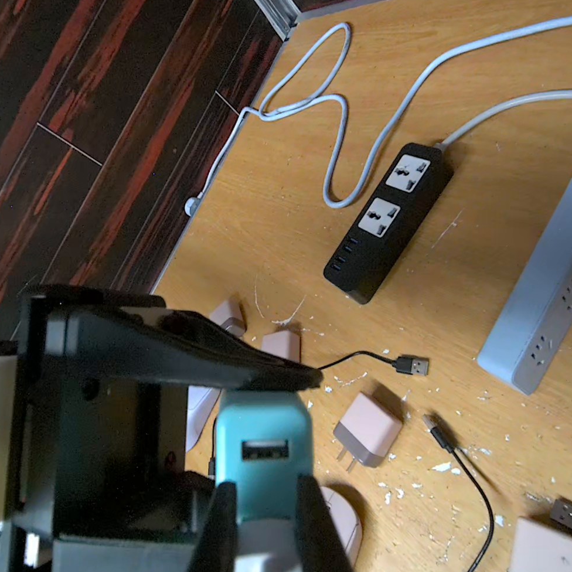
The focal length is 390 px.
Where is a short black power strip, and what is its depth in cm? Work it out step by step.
Position in the image: (405, 196)
Endpoints: (366, 205), (412, 235)
Apparent size = sqrt((412 - 366)^2 + (235 - 205)^2) = 55 px
Physical size ≈ 5.4 cm
Depth = focal length * physical size / apparent size = 390 * 5.4 / 55 = 38.3 cm
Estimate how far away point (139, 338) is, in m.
0.13
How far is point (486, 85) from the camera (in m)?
0.41
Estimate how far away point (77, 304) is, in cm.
14.1
